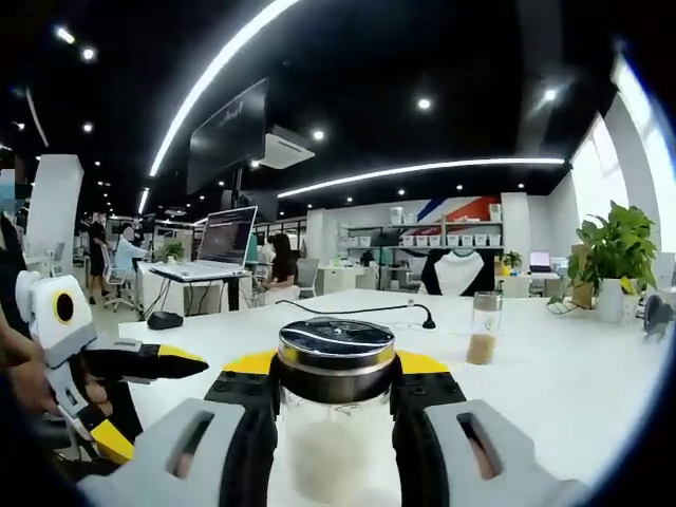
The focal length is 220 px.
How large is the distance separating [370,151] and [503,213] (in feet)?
10.613

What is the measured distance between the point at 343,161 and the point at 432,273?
3.513m

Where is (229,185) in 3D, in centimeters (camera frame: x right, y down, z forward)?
(-244.8, -156.7, 455.3)

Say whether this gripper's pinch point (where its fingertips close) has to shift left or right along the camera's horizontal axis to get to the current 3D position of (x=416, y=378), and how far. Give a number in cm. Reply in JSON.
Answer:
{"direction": "right", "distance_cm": 2.0}

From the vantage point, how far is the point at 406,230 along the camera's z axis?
5408 mm

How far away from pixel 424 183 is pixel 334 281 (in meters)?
3.544

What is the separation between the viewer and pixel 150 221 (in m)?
2.992

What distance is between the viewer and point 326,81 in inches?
80.57

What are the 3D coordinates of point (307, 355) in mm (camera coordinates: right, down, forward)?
(-11, 39, 79)

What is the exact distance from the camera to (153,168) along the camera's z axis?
297.0cm

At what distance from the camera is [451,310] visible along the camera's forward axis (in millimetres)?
709

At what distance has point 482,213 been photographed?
432.0cm

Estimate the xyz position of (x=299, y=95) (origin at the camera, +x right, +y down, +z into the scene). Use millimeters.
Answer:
(-467, -2005, 2290)

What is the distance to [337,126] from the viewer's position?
2.995 metres

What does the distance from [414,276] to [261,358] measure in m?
4.471

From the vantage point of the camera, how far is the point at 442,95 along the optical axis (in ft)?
6.723

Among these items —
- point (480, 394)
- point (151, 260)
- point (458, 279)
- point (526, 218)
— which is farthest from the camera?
point (526, 218)

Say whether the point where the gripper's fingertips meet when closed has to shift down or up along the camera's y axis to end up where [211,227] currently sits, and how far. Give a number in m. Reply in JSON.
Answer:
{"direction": "up", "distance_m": 0.169}

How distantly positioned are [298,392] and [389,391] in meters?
0.042

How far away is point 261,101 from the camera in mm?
614

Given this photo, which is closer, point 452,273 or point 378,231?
point 452,273

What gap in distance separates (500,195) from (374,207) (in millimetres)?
3332

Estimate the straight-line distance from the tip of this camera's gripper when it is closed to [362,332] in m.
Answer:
0.035

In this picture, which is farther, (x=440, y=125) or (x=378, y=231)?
(x=378, y=231)

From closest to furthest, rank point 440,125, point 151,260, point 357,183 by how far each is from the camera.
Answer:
point 440,125
point 151,260
point 357,183

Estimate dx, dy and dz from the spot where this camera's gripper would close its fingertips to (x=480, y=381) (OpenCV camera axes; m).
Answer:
(0.197, 0.131, 0.106)
